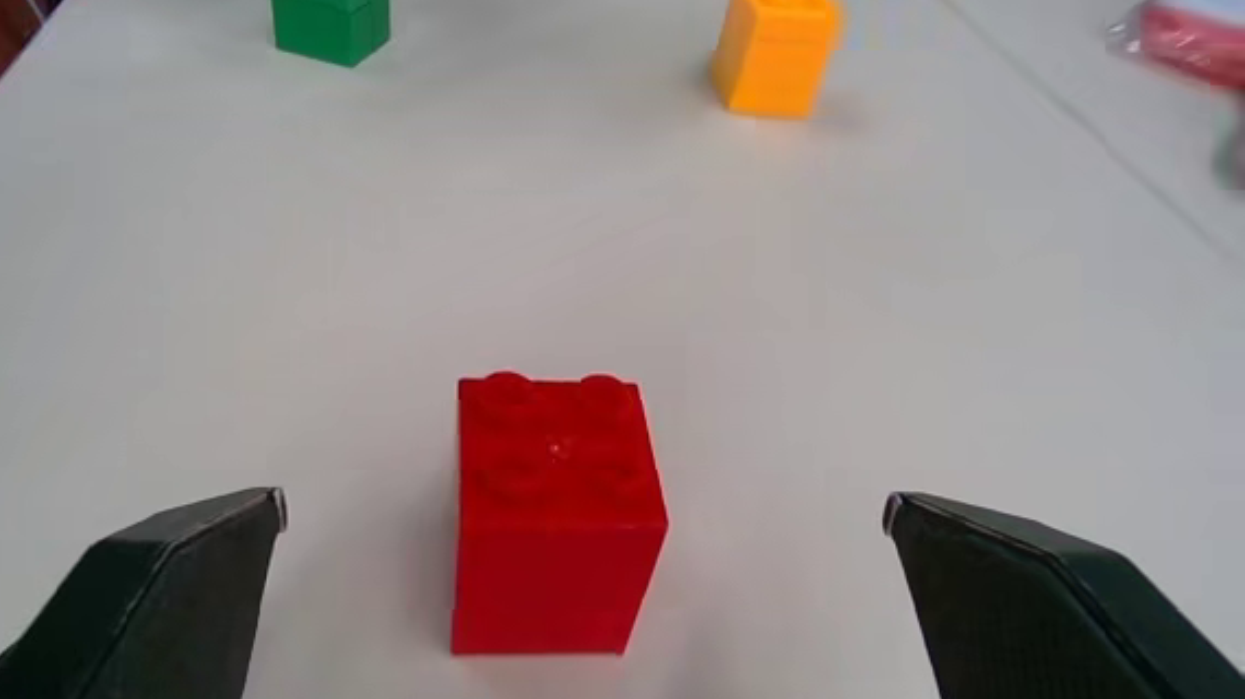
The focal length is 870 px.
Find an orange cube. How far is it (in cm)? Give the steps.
Position in the image: (780, 29)
Opposite edges: (723, 29), (826, 59)
Apparent span = sqrt((826 - 723)**2 + (59 - 29)**2) = 107 px
Physical span ~ 3.8 cm
Distance from the camera = focal length * physical span / apparent span = 870 * 3.8 / 107 = 30.9 cm
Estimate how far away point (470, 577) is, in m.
0.137
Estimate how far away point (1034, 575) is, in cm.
7.4
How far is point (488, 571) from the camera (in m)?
0.136
